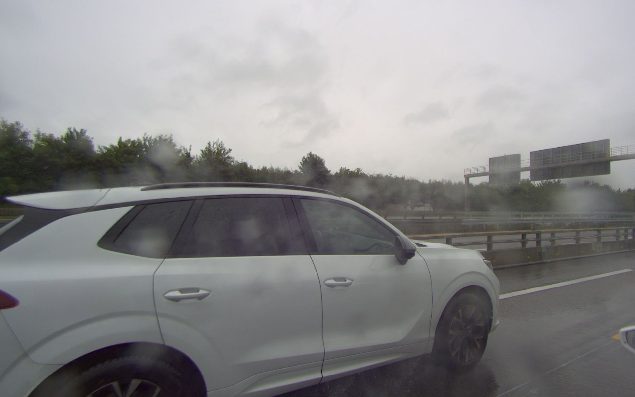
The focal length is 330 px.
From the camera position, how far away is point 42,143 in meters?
31.7

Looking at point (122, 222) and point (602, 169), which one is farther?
point (602, 169)

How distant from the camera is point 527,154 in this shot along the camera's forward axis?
48469 millimetres

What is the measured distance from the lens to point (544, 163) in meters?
45.2

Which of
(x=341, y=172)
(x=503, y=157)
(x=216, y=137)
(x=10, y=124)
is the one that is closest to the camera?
(x=10, y=124)

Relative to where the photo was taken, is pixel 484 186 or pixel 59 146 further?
pixel 484 186

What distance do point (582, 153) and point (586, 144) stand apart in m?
1.21

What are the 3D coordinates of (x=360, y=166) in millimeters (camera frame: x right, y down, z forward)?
(6118, -4912, 49020)

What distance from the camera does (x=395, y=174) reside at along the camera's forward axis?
6033 centimetres

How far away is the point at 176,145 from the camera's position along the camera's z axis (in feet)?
118

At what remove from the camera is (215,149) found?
37598 millimetres

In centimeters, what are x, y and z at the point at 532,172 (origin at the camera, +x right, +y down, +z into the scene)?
(3120, -393, 4779)

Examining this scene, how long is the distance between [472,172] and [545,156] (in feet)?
35.2

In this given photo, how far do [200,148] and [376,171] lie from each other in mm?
28049

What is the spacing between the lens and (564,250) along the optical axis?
9.59 metres

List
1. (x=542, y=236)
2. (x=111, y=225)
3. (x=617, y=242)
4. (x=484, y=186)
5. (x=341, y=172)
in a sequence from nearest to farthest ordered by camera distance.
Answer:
(x=111, y=225) → (x=542, y=236) → (x=617, y=242) → (x=341, y=172) → (x=484, y=186)

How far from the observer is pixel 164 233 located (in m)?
1.94

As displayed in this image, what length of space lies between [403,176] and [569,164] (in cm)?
2473

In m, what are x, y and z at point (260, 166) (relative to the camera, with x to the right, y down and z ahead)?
(-8.47, -4.77, 46.69)

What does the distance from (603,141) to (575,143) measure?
288cm

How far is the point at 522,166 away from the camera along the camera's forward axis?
48.1 m

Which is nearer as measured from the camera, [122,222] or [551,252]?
[122,222]

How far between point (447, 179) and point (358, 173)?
20.9 meters
